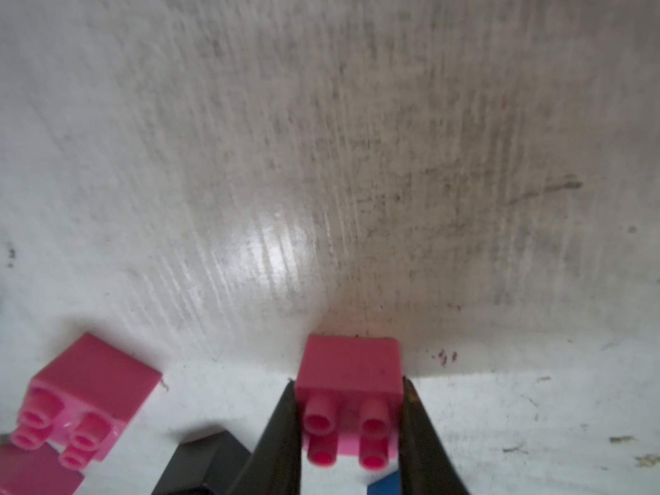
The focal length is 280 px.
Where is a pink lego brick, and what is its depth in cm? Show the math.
Pixel: (350, 384)
Endpoints: (297, 400), (401, 405)
Size in the image = sqrt((401 - 297)^2 + (405 - 400)^2) = 104 px
Real size ≈ 3.1 cm
Distance from the camera = focal length * real size / size in the image = 280 * 3.1 / 104 = 8.3 cm
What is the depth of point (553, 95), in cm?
6.6
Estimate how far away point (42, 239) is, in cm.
8.7
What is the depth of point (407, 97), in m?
0.07
